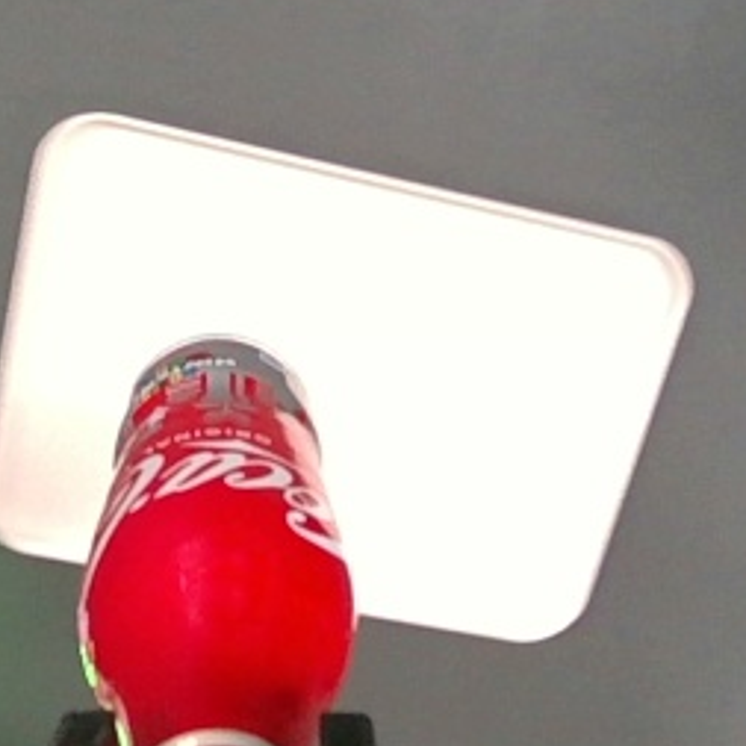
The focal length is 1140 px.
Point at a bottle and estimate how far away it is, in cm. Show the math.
Pixel: (216, 588)
Opposite edges: (86, 670), (343, 670)
Span in the image = 343 − 86 = 257 px
Actual span ≈ 4.0 cm
Depth = focal length × actual span / span in the image = 1140 × 4.0 / 257 = 17.7 cm
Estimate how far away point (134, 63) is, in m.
0.608
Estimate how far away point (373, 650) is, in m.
0.722
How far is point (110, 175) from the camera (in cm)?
62.4
